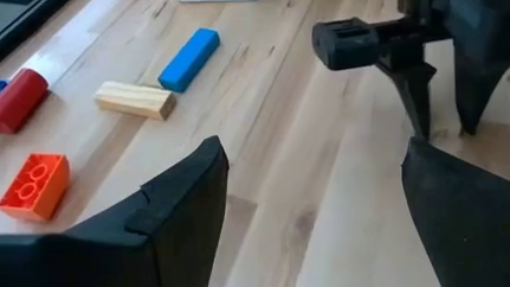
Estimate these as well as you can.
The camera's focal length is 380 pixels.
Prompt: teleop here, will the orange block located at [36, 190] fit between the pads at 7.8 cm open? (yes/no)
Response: Yes

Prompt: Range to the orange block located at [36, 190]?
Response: 29.0 cm

